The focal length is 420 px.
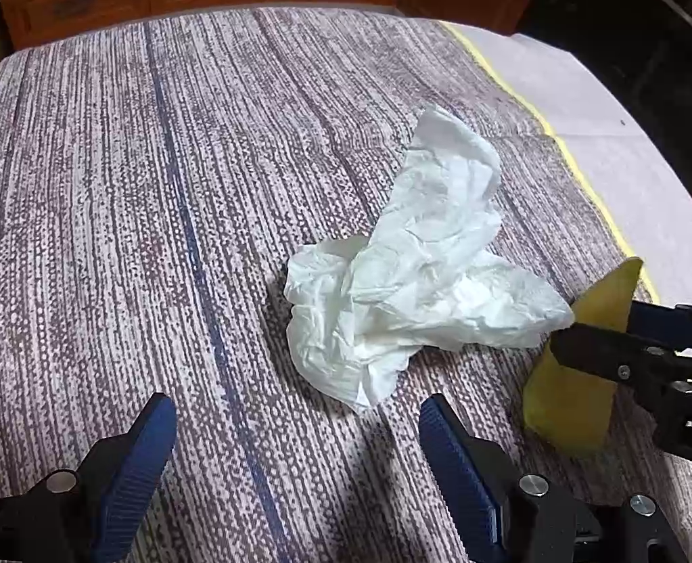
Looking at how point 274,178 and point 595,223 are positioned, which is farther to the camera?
point 595,223

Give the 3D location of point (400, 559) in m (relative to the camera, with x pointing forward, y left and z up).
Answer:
(0.115, -0.021, -0.091)

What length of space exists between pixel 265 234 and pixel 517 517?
132 millimetres

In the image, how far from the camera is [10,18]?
2.162 feet

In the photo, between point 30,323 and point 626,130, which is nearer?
point 30,323

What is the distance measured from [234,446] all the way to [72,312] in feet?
0.250

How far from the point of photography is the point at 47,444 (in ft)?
0.335

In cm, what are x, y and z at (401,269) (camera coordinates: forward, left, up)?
(11.4, -1.5, 0.3)

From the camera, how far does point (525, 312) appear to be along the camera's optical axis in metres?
0.122

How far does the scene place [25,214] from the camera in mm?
138

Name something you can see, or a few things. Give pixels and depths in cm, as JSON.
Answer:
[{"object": "rind", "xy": [576, 383], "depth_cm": 13.9}, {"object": "crumpled white tissue", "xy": [412, 277], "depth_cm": 11.5}, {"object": "purple striped tablecloth", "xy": [90, 234], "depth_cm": 14.2}]

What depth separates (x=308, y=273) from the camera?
13.0 cm

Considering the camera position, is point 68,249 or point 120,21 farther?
point 120,21

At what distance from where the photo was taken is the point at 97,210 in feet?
0.484

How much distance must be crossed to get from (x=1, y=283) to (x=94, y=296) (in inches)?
1.73

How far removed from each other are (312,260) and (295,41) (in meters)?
0.181

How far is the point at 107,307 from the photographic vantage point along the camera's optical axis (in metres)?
0.130

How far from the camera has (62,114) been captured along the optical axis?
17.0cm
